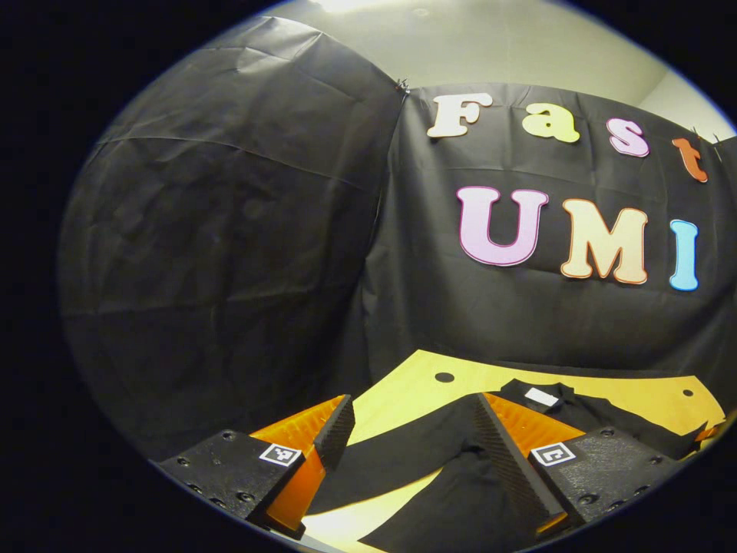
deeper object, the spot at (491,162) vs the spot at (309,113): The spot at (491,162)
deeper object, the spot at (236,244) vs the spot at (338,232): The spot at (338,232)
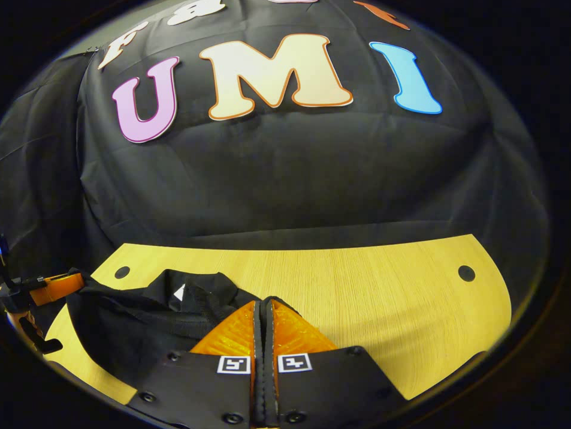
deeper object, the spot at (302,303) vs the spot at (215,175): The spot at (215,175)
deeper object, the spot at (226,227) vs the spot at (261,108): The spot at (226,227)
